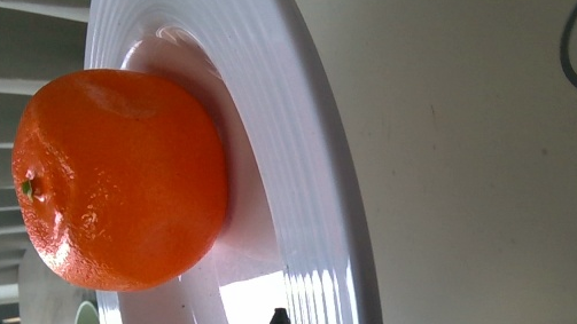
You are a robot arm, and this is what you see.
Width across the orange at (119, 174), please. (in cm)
Best guess: 6.4 centimeters.
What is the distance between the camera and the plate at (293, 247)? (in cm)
It's 7.3 centimeters away.
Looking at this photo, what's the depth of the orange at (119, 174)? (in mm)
123 millimeters.
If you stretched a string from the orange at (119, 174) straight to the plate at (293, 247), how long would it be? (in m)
Looks like 0.069 meters.
